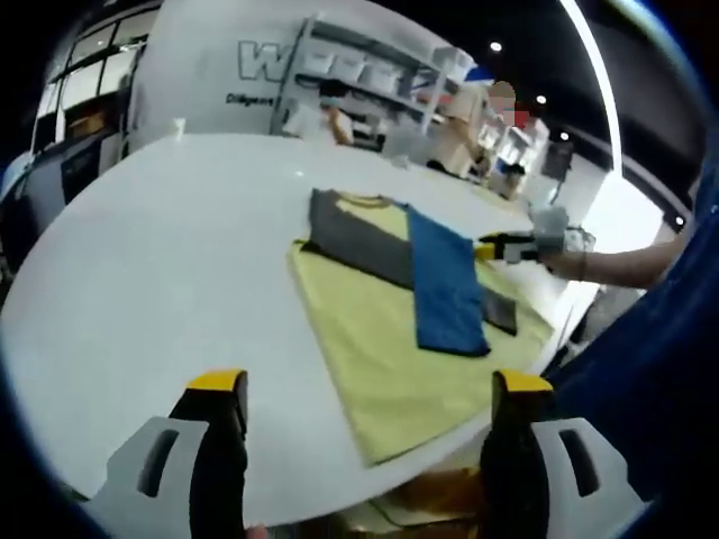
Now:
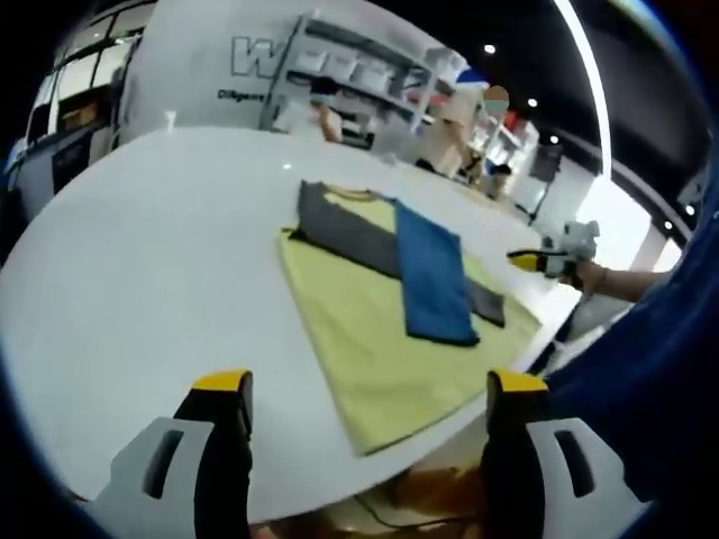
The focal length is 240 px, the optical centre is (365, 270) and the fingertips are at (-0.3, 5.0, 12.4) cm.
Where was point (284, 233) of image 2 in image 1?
[296, 245]
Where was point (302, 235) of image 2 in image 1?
[315, 246]
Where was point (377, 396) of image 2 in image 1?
[388, 408]
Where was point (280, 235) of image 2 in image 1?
[292, 247]
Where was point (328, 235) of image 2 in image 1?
[340, 245]
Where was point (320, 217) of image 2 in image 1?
[332, 226]
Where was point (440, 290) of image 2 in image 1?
[453, 298]
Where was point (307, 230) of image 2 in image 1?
[319, 242]
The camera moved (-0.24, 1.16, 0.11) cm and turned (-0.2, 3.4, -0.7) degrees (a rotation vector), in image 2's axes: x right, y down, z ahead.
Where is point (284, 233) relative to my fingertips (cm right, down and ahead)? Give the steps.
Match in image 1: (296, 245)
Lens distortion: small
Without the rotation = (296, 245) rotated by (0.2, -3.4, 0.7) degrees = (281, 243)
Disparity in y = 243 - 233 = 10 px
Pixels from centre = 243 - 270 = -27 px
Depth = (focal length * move down - pixels from centre * move ahead) / disparity = (240 * 1.16 - (-27) * 0.11) / 10 = (278.4 - (-2.97)) / 10 = 281.37 / 10 = 28.1 cm
Right of the camera: about -9.9 cm
Down from the camera: about -4.6 cm
From the fingertips = (right, down, depth) - fingertips = (-9.9, -4.6, 28.1) - (-0.3, 5.0, 12.4) = (-9.6, -9.6, 15.7) cm
Is that point where the fingertips would close? no
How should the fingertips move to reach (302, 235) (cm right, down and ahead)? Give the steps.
Match in image 1: (315, 246)
Lens distortion: small
Without the rotation = (315, 246) rotated by (0.2, -3.4, 0.7) degrees = (300, 244)
Disparity in y = 244 - 235 = 9 px, too small to triangulate
Estimated depth: about 28.3 cm
Right of the camera: about -7.6 cm
Down from the camera: about -4.3 cm
From the fingertips = (right, down, depth) - fingertips = (-7.6, -4.3, 28.3) - (-0.3, 5.0, 12.4) = (-7.3, -9.3, 15.9) cm
Is that point where the fingertips would close? no
